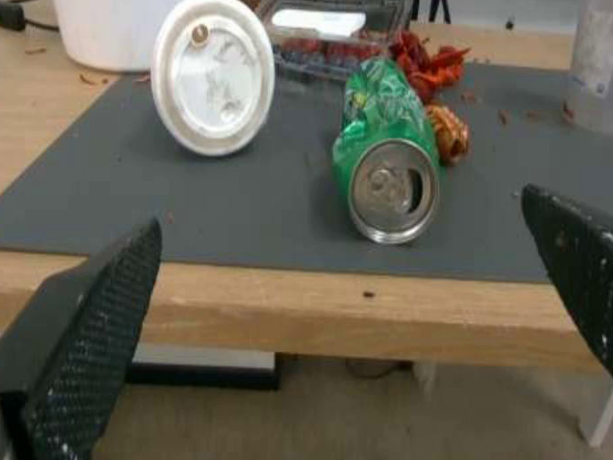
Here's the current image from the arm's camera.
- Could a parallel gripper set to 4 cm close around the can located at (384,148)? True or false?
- false
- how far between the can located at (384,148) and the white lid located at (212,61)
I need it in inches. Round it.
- ~6 in
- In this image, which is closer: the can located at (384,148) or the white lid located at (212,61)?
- It looks like the can is nearer.
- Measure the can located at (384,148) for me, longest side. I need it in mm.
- Looks like 135 mm.
